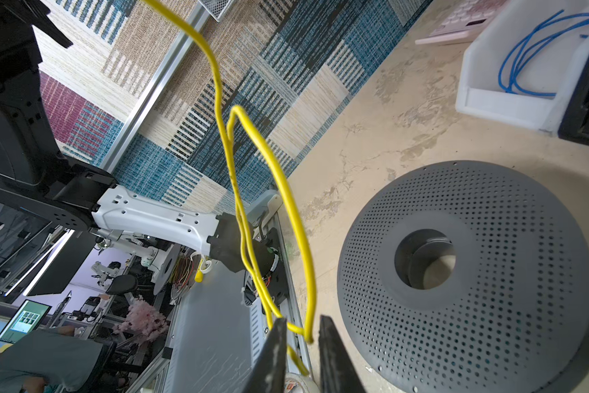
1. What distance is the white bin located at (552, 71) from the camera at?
0.267m
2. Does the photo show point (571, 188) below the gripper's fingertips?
no
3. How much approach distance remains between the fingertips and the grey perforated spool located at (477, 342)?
0.037m
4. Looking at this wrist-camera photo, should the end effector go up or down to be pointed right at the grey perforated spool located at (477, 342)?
down
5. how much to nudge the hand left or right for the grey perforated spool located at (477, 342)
right by 0.119m
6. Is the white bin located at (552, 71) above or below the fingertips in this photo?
above
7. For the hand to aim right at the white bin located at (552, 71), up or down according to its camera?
up
